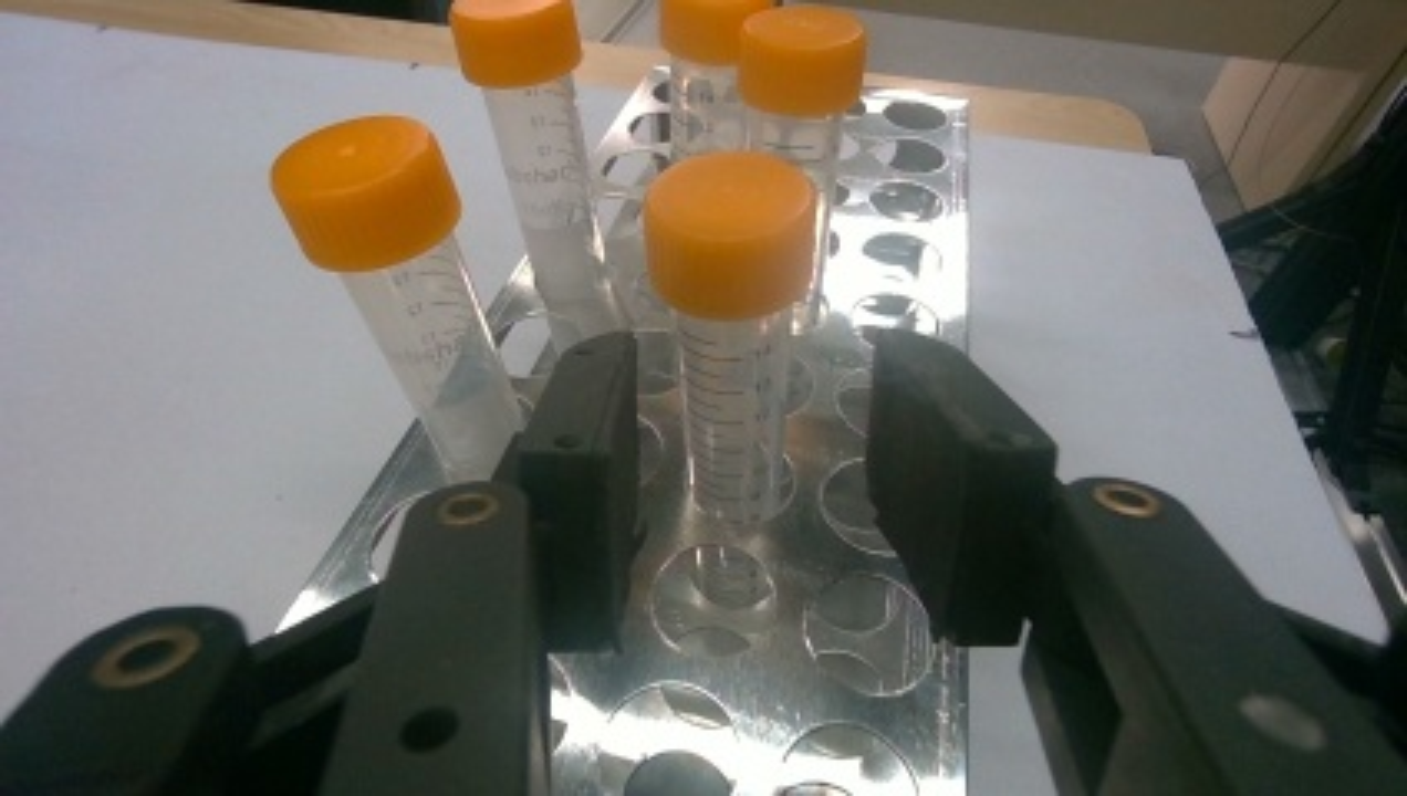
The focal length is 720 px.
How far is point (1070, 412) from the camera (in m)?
0.237
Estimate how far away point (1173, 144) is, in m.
1.672
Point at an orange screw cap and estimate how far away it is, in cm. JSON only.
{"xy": [516, 34], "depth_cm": 11.6}
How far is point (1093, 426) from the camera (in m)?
0.233
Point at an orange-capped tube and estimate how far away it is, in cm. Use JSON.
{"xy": [731, 203], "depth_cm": 8.3}
